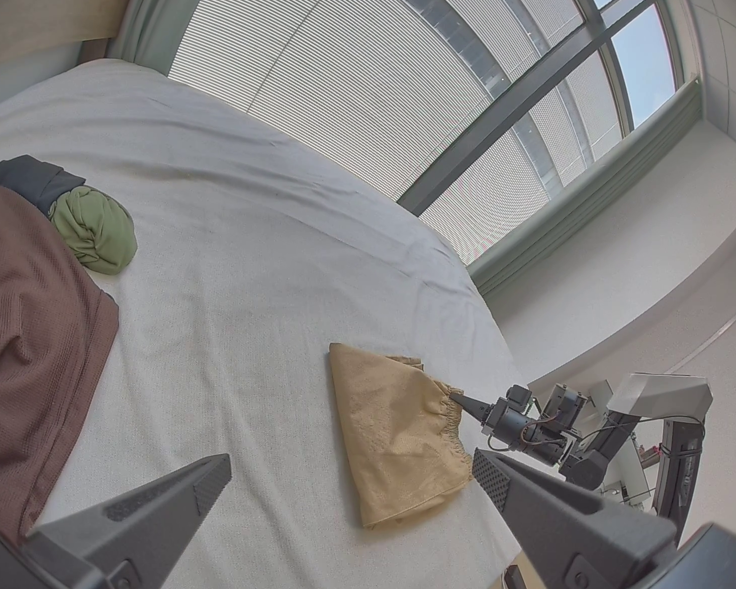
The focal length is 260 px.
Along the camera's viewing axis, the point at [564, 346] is 162.9 cm out.
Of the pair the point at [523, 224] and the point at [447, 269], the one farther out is the point at [523, 224].
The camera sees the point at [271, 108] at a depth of 97.6 cm.
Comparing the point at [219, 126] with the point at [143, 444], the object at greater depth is the point at [219, 126].
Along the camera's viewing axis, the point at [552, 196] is 155.8 cm out.
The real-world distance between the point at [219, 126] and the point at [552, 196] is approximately 193.6 cm.
